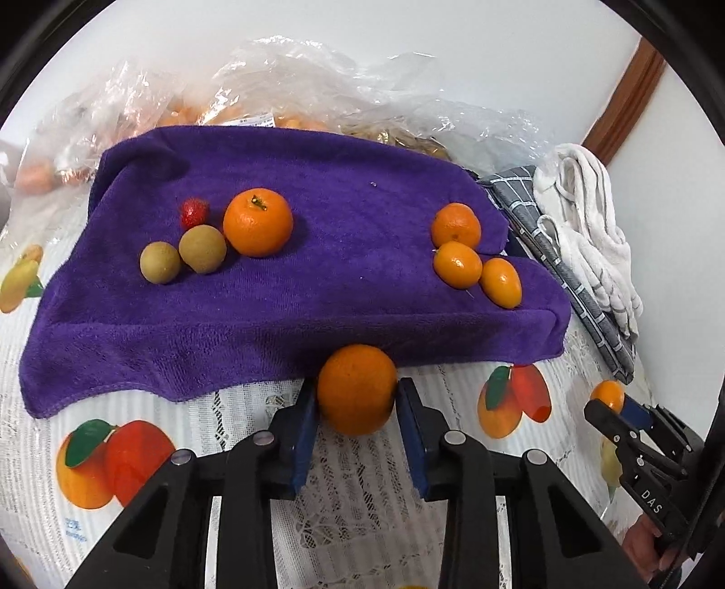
Q: What's the straight distance from the point at (523, 509) over to the point at (232, 275) (m)? Digits only.
A: 0.168
Q: Camera-to-point at (451, 380) range (m)? Digits only.
A: 0.159
Q: Guess how far the point at (428, 118) is from the lens. Give it in m. Digits only.
A: 0.248
Q: How far is the point at (156, 155) from me, looking through this camera (m)? Digits only.
A: 0.147
Q: Compare the point at (523, 509) with the point at (232, 275): which one is closer to the camera?
A: point at (523, 509)
Q: the point at (350, 377) or the point at (137, 249) nearer to camera
A: point at (350, 377)
